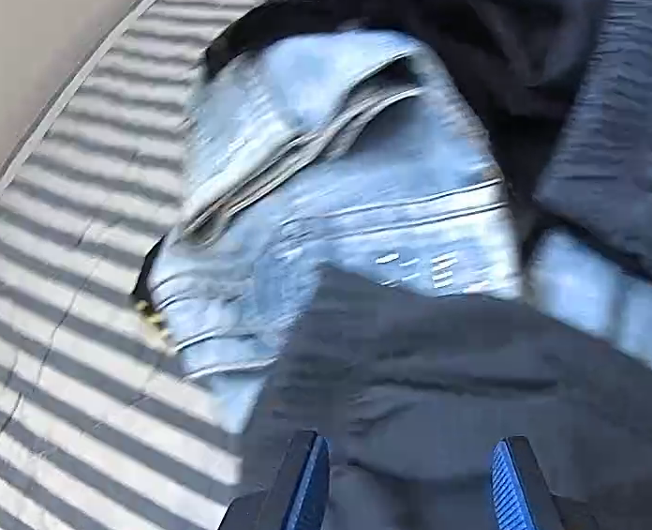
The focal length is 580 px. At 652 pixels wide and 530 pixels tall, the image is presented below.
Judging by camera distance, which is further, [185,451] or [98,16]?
[98,16]

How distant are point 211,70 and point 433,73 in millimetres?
119

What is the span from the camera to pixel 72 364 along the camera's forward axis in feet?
0.909

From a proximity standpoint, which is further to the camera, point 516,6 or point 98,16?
point 98,16

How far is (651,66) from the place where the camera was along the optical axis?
17.1cm

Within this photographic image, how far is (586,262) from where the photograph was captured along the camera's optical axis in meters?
0.190

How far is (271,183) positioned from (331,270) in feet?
0.135

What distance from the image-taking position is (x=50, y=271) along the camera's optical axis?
1.020 ft

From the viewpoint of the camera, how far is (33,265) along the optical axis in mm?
316

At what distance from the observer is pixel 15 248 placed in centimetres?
32.6

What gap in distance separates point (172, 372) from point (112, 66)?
0.256m

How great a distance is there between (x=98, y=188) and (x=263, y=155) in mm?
172

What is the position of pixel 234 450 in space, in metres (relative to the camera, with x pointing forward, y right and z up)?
(0.239, -0.041, -0.080)

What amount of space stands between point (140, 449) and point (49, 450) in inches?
2.16

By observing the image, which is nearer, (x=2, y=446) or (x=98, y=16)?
(x=2, y=446)

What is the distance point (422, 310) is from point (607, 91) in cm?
9.9

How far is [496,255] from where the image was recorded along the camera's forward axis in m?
0.187

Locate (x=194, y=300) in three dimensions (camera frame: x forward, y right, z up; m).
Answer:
(0.207, -0.048, -0.013)

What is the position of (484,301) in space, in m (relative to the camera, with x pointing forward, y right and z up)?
(0.182, 0.051, -0.012)

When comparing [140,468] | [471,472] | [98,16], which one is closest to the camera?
[471,472]

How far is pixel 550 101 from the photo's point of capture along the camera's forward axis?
194 mm

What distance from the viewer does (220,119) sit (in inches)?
9.24

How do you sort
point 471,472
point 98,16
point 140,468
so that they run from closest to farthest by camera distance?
point 471,472
point 140,468
point 98,16
